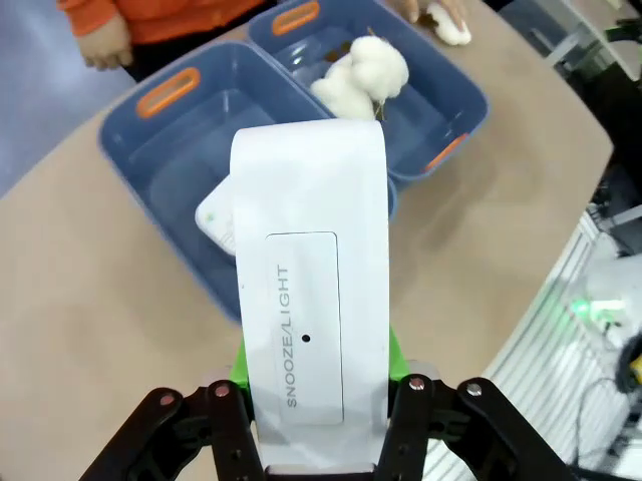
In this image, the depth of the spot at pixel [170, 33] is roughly 51.6 centimeters.
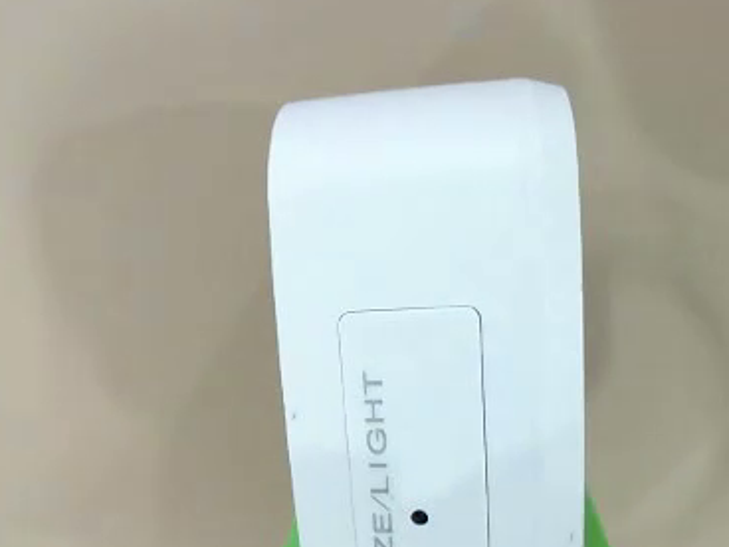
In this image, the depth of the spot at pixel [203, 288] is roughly 20.0 centimeters.
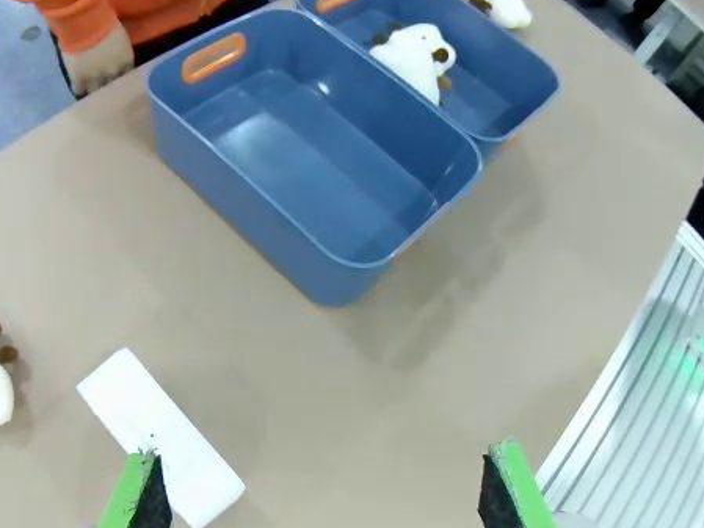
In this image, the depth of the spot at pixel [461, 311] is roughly 54.3 centimeters.
